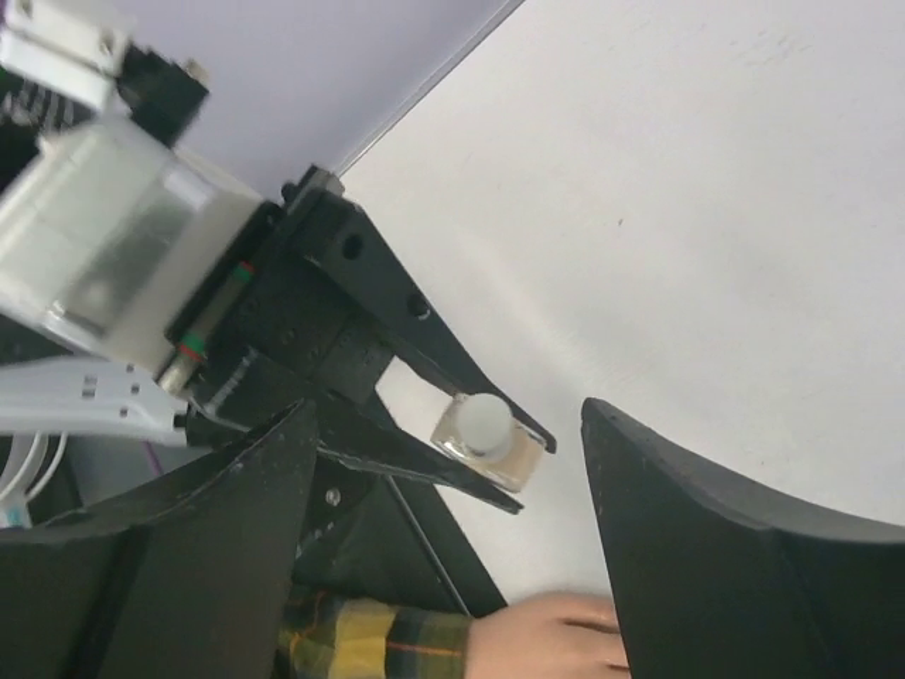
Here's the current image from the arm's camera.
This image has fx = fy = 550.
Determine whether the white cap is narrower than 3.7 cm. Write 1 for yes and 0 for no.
1
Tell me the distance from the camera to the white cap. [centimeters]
18.8
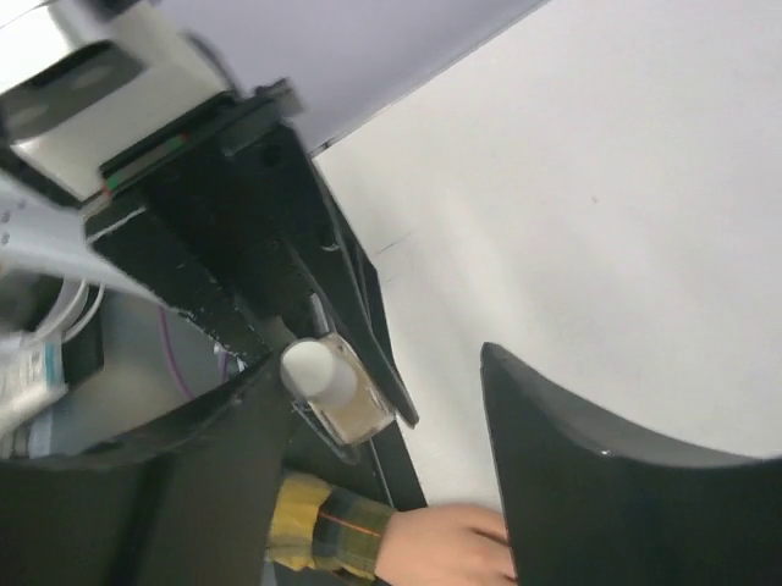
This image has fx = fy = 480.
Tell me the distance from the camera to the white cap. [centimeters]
15.4
